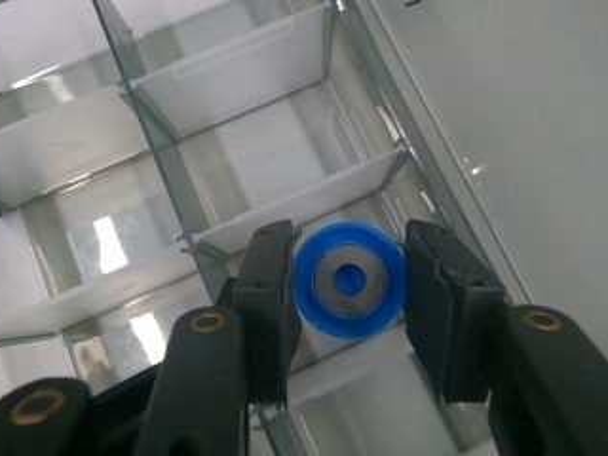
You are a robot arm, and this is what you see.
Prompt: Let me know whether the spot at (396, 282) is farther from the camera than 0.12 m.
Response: No

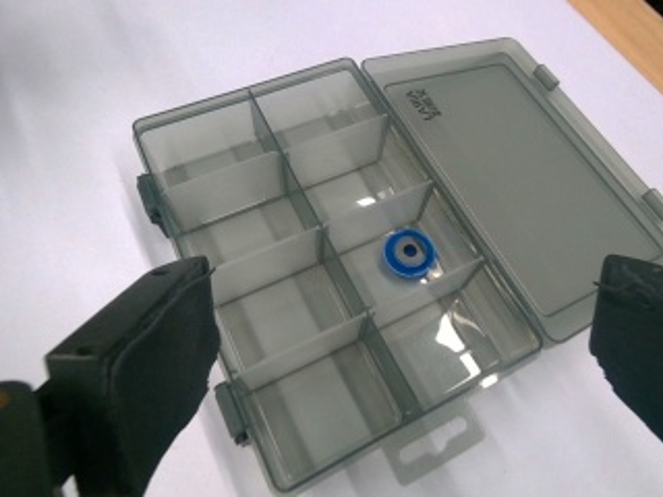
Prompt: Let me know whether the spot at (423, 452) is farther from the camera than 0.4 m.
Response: No

